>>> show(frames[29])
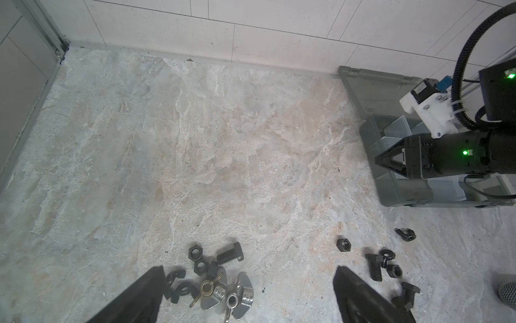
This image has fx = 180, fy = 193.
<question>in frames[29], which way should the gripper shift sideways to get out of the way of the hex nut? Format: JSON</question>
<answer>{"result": "left"}</answer>
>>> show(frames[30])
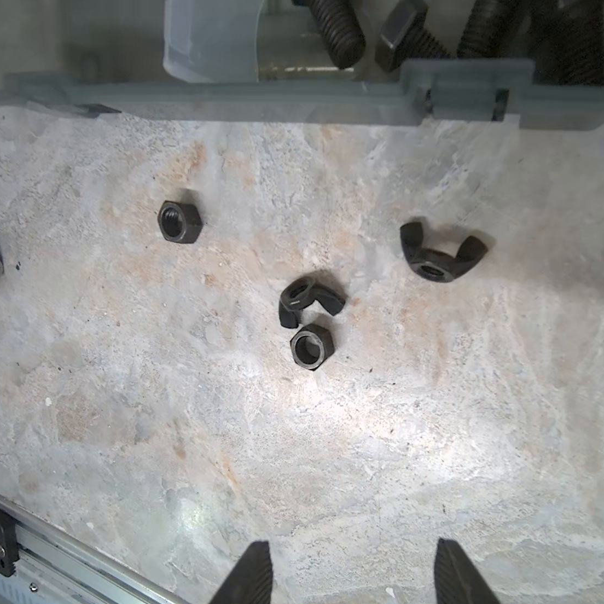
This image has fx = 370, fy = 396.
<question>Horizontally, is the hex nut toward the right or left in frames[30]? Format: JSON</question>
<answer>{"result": "left"}</answer>
